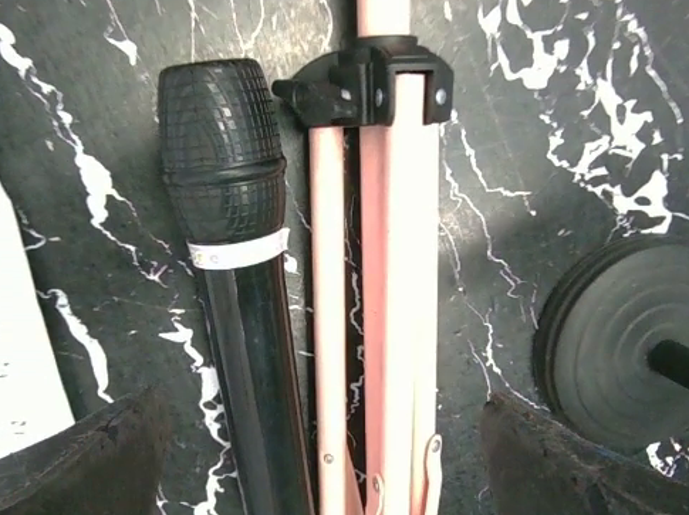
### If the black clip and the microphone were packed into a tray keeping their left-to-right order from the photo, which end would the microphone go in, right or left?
left

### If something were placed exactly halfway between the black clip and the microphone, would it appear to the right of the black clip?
no

